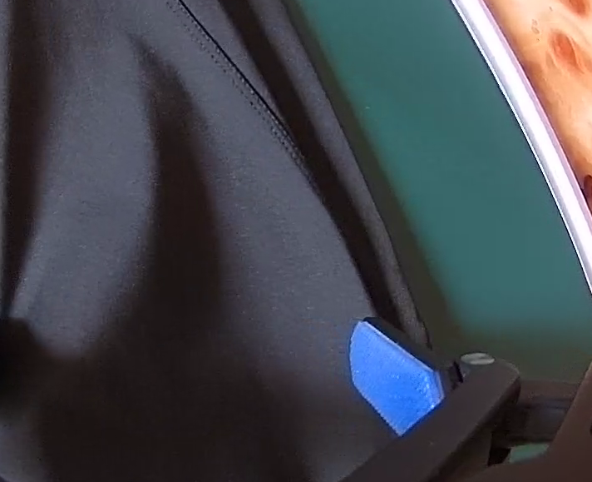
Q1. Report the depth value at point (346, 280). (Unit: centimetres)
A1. About 18.1 cm

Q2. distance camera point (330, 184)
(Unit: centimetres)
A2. About 19.2 cm

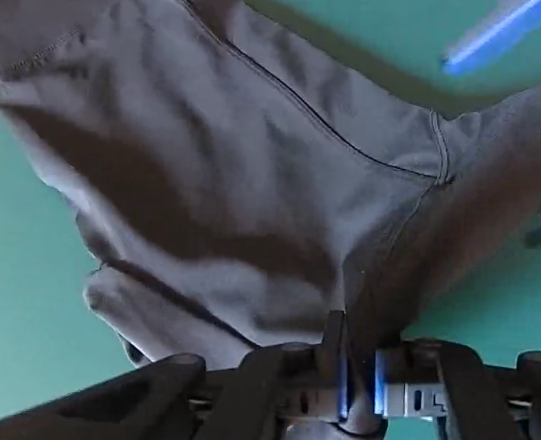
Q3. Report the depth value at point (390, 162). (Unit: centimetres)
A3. About 24.4 cm

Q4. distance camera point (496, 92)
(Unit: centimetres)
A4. About 27.3 cm

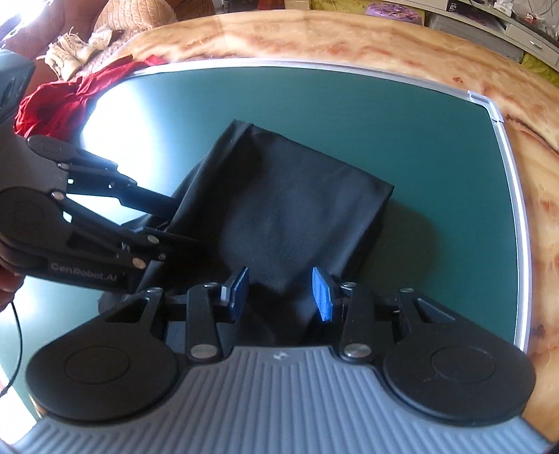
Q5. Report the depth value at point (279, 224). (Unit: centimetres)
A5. About 17.8 cm

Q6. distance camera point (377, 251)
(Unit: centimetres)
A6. About 17.9 cm

